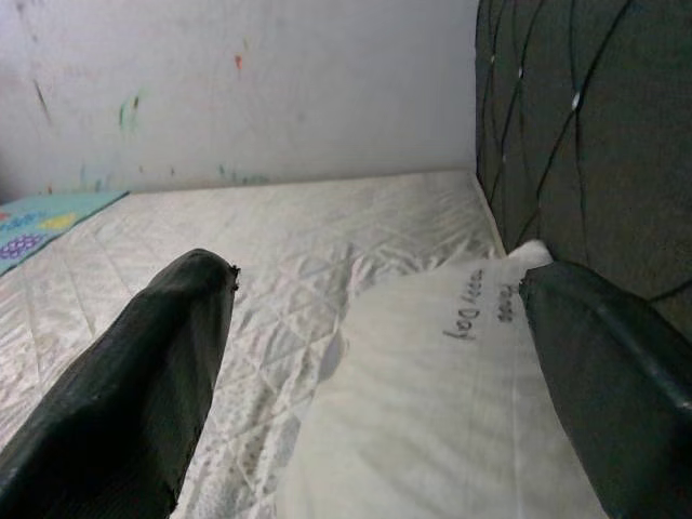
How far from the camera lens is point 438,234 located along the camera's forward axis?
105.8cm

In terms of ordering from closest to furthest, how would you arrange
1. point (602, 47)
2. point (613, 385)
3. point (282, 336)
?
point (613, 385) → point (602, 47) → point (282, 336)

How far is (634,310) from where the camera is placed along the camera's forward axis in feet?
0.240

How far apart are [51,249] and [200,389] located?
1.471 meters

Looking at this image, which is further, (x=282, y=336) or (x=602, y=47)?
(x=282, y=336)

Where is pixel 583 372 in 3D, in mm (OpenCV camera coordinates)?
(43, 21, 79)

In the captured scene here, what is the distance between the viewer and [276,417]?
64.0 cm

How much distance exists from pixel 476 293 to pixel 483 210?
64.1cm

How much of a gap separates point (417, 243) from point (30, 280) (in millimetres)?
982

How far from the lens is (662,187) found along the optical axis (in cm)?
32.9

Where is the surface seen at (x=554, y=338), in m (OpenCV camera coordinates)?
(0.042, 0.017, 0.089)

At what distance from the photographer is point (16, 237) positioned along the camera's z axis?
4.613 ft

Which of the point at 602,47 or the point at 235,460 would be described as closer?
the point at 602,47

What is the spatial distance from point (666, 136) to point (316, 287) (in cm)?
69.4

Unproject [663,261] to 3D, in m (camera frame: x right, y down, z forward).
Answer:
(0.238, 0.003, 0.330)

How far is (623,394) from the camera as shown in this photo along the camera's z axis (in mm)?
69

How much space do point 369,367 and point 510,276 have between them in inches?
9.28

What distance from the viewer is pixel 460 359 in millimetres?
437

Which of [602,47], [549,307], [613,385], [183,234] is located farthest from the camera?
[183,234]

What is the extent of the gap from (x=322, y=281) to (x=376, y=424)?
1.835 feet

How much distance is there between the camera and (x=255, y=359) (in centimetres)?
75.4

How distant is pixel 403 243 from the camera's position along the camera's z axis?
1.041m
